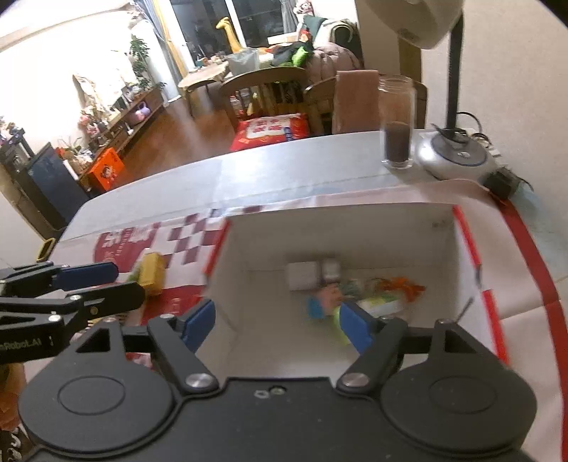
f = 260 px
How far away from the viewer does the spot at pixel (x=370, y=165) sit?
A: 91 in B: 32 in C: 19 in D: 54 in

C: 19 in

Guess how far the spot at pixel (x=273, y=160) is from the lens.
A: 14 in B: 22 in C: 35 in

B: 22 in

Need depth of the spot at pixel (x=175, y=150) from the camera.
A: 158 in B: 251 in C: 100 in D: 397 in

C: 100 in

Which one is deeper in the image, the spot at pixel (x=76, y=118) or the spot at pixel (x=113, y=106)?
A: the spot at pixel (x=113, y=106) B: the spot at pixel (x=76, y=118)

A: the spot at pixel (x=113, y=106)

How far off is the spot at pixel (x=154, y=218) from whoever took this picture?
A: 44 in B: 88 in C: 22 in

C: 22 in

the depth at the spot at pixel (x=136, y=240)?
A: 4 in B: 11 in C: 6 in D: 20 in

D: 20 in

